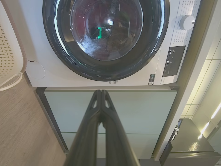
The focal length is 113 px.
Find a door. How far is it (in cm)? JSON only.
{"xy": [104, 71], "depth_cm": 54.2}
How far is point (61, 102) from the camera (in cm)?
72.0
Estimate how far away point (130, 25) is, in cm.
47.8
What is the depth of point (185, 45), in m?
0.499
